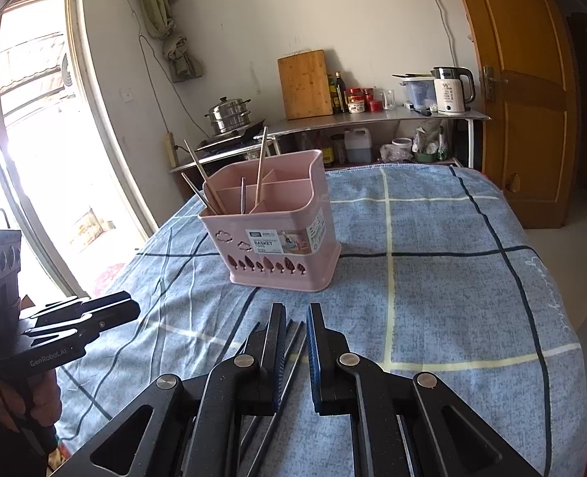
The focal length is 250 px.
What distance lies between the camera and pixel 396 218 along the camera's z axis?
370 millimetres

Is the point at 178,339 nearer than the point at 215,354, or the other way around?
the point at 215,354

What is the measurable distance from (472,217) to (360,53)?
4.636ft

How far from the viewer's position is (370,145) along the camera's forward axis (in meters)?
1.405

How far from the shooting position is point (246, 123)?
1.399 meters

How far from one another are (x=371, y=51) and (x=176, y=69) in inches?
52.49

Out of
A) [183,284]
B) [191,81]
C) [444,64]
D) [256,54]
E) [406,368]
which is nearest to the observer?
[406,368]

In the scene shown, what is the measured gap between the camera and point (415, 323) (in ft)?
0.706

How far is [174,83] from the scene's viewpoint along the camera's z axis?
1398mm

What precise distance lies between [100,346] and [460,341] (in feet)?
1.594

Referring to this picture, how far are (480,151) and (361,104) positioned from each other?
731mm

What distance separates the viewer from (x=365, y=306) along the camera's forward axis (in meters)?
0.253

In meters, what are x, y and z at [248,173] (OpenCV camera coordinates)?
(-0.062, -0.090, 0.338)

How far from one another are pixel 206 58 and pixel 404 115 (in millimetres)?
1417

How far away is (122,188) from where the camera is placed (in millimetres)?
1221

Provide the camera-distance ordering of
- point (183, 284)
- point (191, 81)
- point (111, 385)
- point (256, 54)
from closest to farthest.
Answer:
1. point (111, 385)
2. point (183, 284)
3. point (256, 54)
4. point (191, 81)

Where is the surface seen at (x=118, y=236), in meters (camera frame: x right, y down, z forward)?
(-2.331, -0.052, 2.761)

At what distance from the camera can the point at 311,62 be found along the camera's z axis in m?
1.264

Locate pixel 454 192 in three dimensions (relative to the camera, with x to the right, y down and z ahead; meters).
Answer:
(0.300, -0.088, 0.392)

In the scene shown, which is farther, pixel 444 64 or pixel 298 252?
pixel 444 64

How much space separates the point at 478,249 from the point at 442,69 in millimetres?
1046

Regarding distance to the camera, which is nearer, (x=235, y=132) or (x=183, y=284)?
(x=183, y=284)

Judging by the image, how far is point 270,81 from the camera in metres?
1.442
